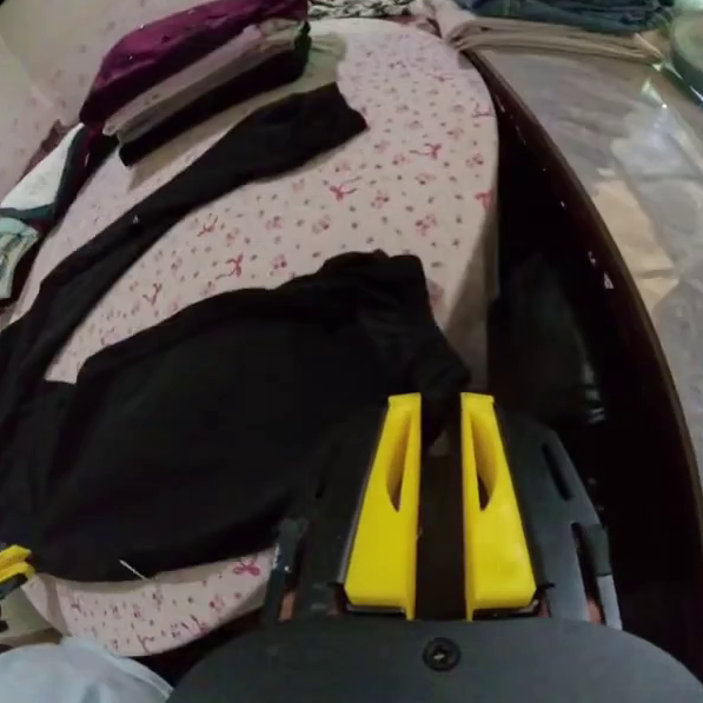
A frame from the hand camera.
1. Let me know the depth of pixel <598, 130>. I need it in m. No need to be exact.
It's 0.21 meters away.
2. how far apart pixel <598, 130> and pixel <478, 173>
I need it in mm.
Just about 127 millimeters.
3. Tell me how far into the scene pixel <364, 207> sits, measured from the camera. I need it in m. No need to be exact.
Somewhere near 0.27 meters.
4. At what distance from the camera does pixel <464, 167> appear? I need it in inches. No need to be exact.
Approximately 10 inches.
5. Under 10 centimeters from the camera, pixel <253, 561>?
No
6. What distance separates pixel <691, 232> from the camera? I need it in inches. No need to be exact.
About 6 inches from the camera.
